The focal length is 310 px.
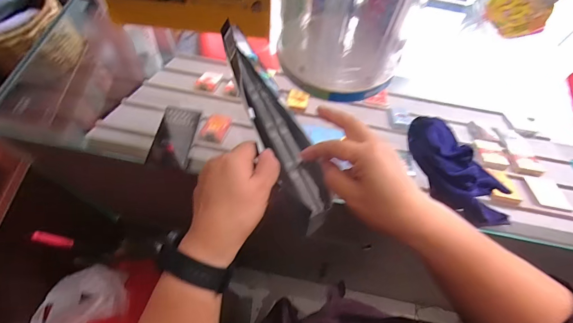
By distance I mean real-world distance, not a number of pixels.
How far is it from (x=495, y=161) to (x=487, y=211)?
0.40 metres

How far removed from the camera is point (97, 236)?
2.689ft

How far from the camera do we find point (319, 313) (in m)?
0.40

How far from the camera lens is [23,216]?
0.63 meters

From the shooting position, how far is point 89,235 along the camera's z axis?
0.80m

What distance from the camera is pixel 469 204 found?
1.351 feet

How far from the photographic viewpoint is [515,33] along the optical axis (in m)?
0.55

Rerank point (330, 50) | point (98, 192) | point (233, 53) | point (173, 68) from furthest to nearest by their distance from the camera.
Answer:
point (173, 68) → point (98, 192) → point (330, 50) → point (233, 53)

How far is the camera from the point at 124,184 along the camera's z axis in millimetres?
884

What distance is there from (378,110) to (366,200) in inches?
27.00

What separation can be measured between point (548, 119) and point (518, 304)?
0.91m

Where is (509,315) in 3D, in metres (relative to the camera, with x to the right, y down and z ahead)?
(0.184, 0.126, 0.258)

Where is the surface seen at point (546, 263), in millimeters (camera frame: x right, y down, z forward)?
(926, 362, 1112)

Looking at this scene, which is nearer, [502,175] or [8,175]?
[8,175]

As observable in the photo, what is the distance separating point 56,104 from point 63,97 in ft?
0.08

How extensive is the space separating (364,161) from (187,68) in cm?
87.8

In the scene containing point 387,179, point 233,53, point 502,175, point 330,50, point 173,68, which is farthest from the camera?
point 173,68

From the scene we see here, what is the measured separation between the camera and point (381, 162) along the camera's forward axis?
0.882 feet

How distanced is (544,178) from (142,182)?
1051 millimetres

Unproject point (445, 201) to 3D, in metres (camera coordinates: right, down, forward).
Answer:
(0.219, 0.054, 0.430)

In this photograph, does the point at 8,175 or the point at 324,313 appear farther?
the point at 8,175

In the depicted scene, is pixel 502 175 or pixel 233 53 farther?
pixel 502 175

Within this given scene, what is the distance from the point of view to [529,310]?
0.25 meters
